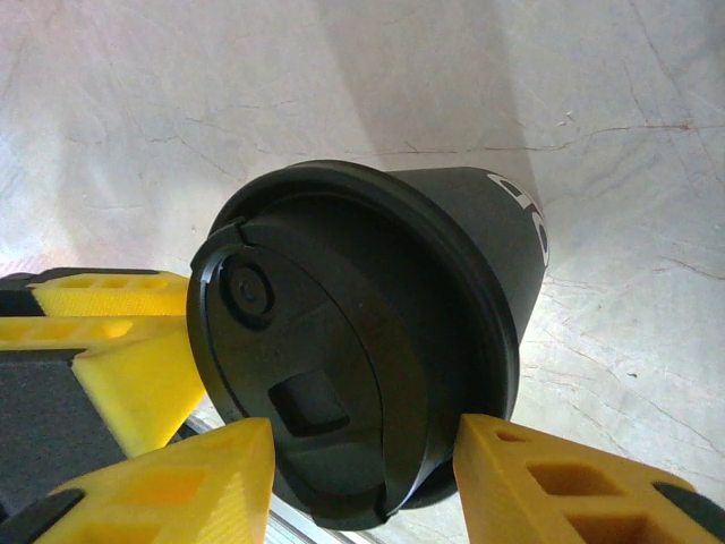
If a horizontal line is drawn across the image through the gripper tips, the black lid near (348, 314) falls above it.
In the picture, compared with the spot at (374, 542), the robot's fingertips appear higher.
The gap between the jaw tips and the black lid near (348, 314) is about 2.9 cm.
